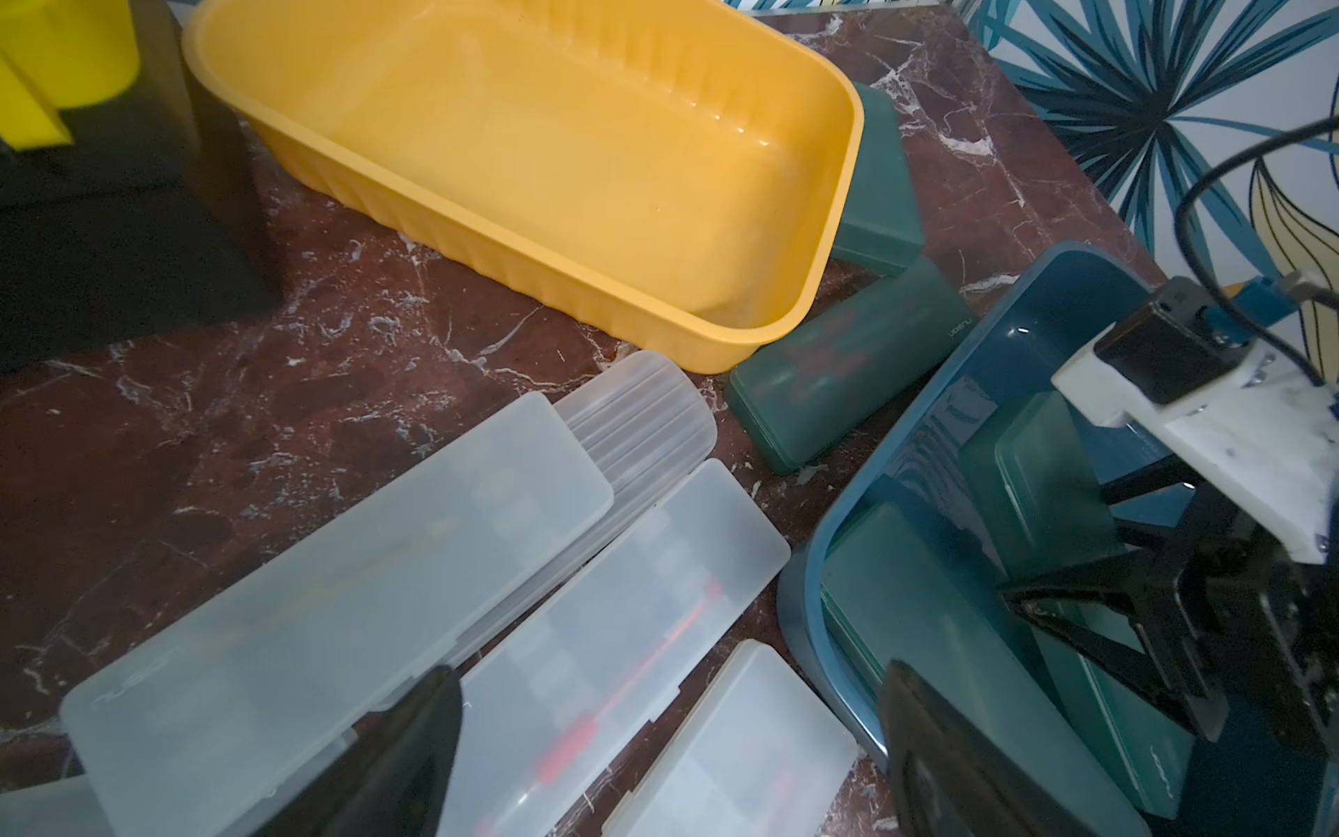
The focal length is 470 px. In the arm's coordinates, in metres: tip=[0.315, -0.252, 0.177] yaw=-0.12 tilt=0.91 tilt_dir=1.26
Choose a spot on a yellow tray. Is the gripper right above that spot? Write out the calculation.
Yellow tray: at (611, 149)
Going straight down, the gripper lands at: (596, 657)
Offset right in the picture ≈ -0.007 m (measured in the arm's xy plane; from this camera angle, the point appears right of the landing spot)
Offset up in the picture ≈ 0.326 m
Picture right, in the arm's axes = (cos(yaw), sin(yaw)) = (cos(-0.12), sin(-0.12)) = (0.993, -0.120)
Picture up, in the arm's axes = (-sin(yaw), cos(yaw)) = (0.120, 0.993)
Move = offset right × picture right + offset up × picture up = -0.007 × (0.993, -0.120) + 0.326 × (0.120, 0.993) = (0.032, 0.325) m
Target = tip + move = (0.315, -0.252) + (0.032, 0.325) = (0.347, 0.073) m
Distance to move = √(0.032² + 0.325²) = 0.327 m
Lined up (within 0.02 m)? 0.327 ≥ 0.02, so no
